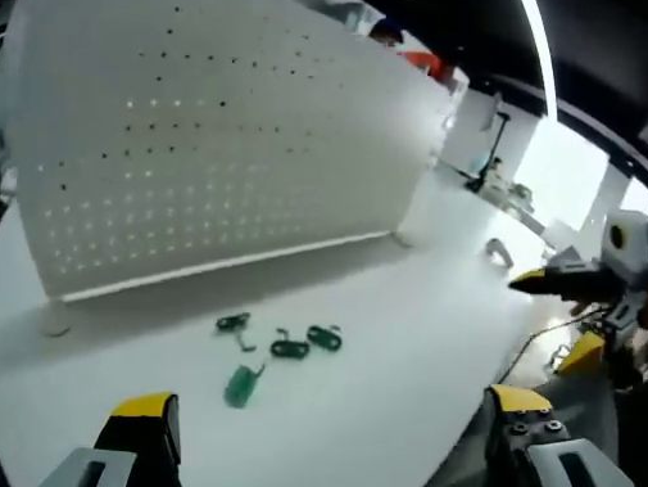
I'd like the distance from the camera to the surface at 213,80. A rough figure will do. around 24 cm
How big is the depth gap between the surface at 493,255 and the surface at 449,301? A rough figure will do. around 31 cm
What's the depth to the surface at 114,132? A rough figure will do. around 20 cm
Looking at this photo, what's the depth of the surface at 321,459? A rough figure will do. around 19 cm
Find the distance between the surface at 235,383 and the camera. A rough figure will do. around 23 cm
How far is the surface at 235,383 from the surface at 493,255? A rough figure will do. around 86 cm
